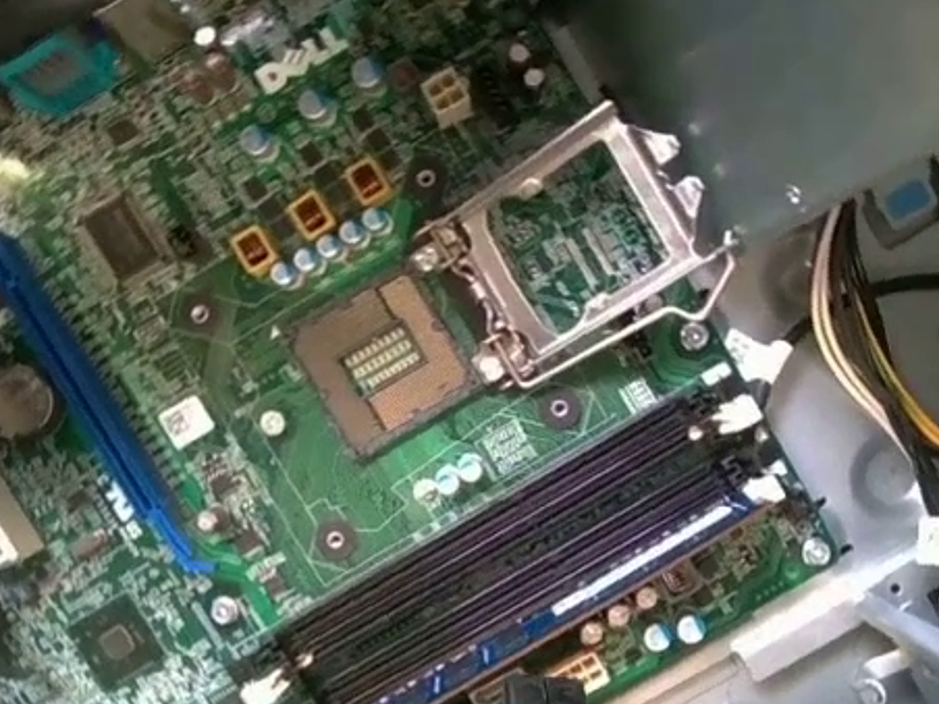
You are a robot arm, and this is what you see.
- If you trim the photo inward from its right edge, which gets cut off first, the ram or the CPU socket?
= the ram
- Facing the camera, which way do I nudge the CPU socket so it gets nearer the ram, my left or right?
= left
